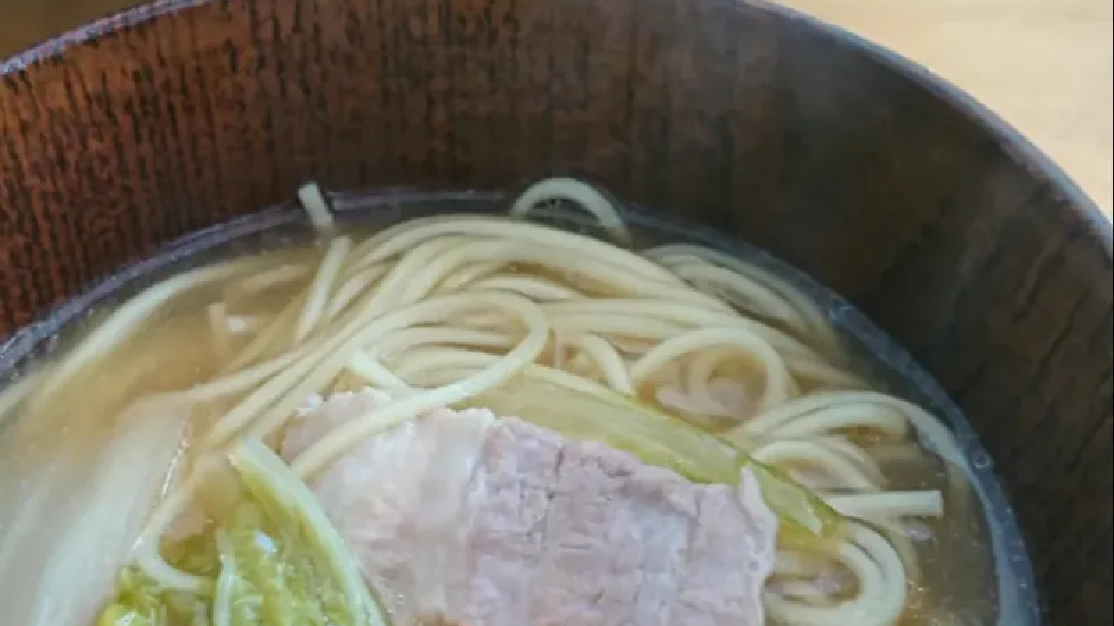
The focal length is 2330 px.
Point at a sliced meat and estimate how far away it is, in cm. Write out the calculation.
Position in the image: (551, 540)
Edges: (284, 452), (760, 607)
Size in pixels = √((760 - 284)² + (607 - 452)²) = 501 px
Real size ≈ 4.2 cm
Distance from the camera = focal length × real size / size in pixels = 2330 × 4.2 / 501 = 19.5 cm
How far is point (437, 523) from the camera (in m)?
0.198
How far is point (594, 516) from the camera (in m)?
0.197
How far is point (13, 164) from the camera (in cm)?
20.3
